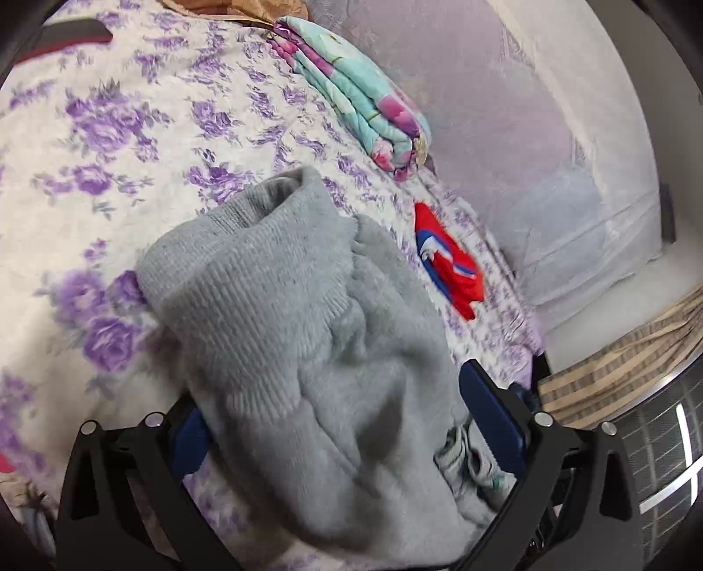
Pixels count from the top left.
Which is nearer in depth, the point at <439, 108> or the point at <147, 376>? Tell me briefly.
That would be the point at <147, 376>.
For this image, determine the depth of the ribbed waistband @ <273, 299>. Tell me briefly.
Roughly 7.9 cm from the viewpoint.
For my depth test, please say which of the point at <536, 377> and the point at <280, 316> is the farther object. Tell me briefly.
I think the point at <536, 377>.
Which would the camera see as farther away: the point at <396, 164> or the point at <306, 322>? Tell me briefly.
The point at <396, 164>, by depth.
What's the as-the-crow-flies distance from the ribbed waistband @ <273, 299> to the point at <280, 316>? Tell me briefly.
They're about 0.6 cm apart.
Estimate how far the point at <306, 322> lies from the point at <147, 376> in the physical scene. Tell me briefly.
About 6.4 cm.
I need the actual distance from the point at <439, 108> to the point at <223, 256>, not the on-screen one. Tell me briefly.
roughly 90.8 cm
